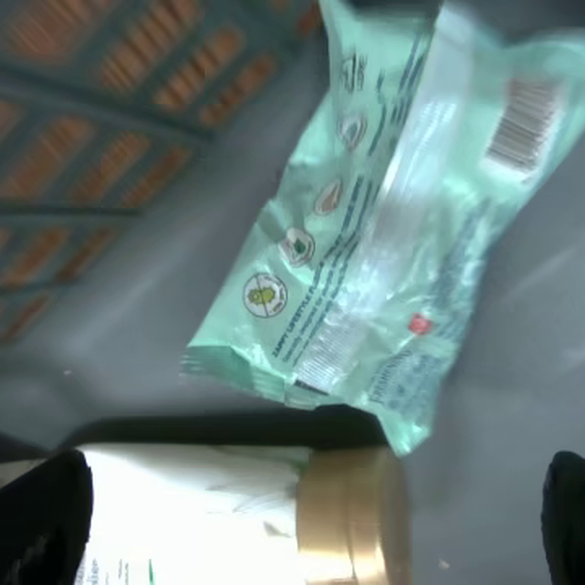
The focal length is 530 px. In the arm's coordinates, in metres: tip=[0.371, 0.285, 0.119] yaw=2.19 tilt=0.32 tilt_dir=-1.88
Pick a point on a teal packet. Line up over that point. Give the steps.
Teal packet: pixel (385, 285)
Going straight down, the gripper lands at: (349, 368)
Error right in the image ≈ 0.009 m
Error up in the image ≈ 0.025 m
Image right, in the arm's axes = (cos(yaw), sin(yaw)) = (cos(2.19), sin(2.19)) = (-0.580, 0.814)
Image up, in the arm's axes = (-sin(yaw), cos(yaw)) = (-0.814, -0.580)
Move = error right × image right + error up × image up = 0.009 × (-0.580, 0.814) + 0.025 × (-0.814, -0.580) = (-0.026, -0.007) m
Target = tip + move = (0.371, 0.285) + (-0.026, -0.007) = (0.345, 0.278) m
Length of the move = √((-0.026)² + (-0.007)²) = 0.027 m
Lined up to begin with (within 0.02 m)? 0.027 ≥ 0.02, so no
